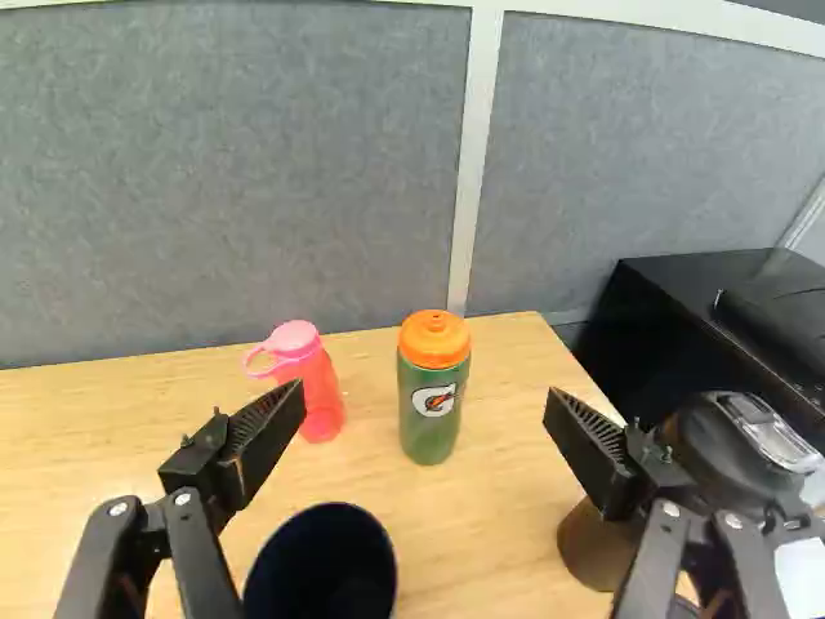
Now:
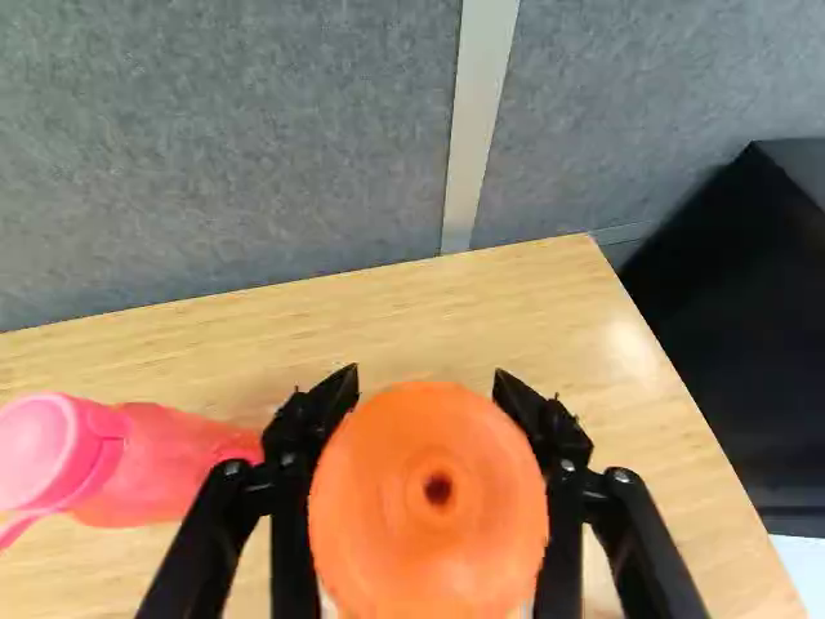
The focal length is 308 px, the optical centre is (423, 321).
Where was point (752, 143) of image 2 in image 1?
[620, 260]
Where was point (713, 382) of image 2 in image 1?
[645, 413]
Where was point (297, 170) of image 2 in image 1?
[376, 269]
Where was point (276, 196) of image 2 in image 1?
[362, 281]
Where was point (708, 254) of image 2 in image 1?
[617, 325]
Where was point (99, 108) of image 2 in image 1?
[302, 237]
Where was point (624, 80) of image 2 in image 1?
[534, 233]
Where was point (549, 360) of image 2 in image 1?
[515, 373]
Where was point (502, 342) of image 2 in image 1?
[485, 364]
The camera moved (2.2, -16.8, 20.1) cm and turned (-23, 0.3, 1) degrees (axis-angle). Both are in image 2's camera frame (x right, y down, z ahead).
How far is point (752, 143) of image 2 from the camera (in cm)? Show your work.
In image 1: (620, 260)
Lens distortion: too large to triangulate
Estimated depth ≈ 34.8 cm
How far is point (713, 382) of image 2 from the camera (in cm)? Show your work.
In image 1: (645, 413)
Lens distortion: small
Without the rotation = (645, 413) rotated by (23, -0.3, -1) degrees = (636, 283)
Shift in y = 283 - 382 = -99 px
Pixels from centre = 283 - 321 = -38 px
Depth = (focal length × move down - pixels from centre × move ahead) / shift = (308 × (-16.8) - (-38) × 20.1) / (-99) = (-5174.4 - (-763.8)) / (-99) = -4410.6 / (-99) = 44.6 cm
